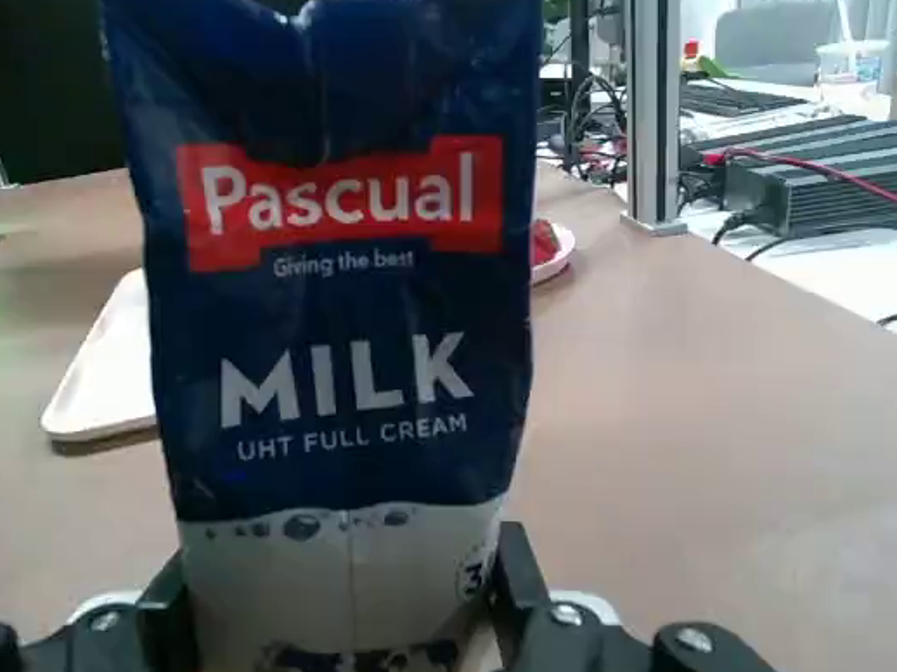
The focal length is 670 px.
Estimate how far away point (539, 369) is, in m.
0.47
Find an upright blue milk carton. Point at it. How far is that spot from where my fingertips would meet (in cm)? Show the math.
Where the fingertips would meet: at (363, 544), depth ≈ 15.6 cm
Upright blue milk carton: at (338, 342), depth ≈ 9.9 cm
Forward = object depth − fingertip depth = 9.9 − 15.6 = -5.7 cm
Right of the fingertips ≈ -0.1 cm
Down from the fingertips ≈ -5.0 cm
Total distance = √(forward² + right² + down²) = √((-5.7)² + (-0.1)² + (-5.0)²) = 7.6 cm
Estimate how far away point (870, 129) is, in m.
0.77
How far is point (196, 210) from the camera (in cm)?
9.1
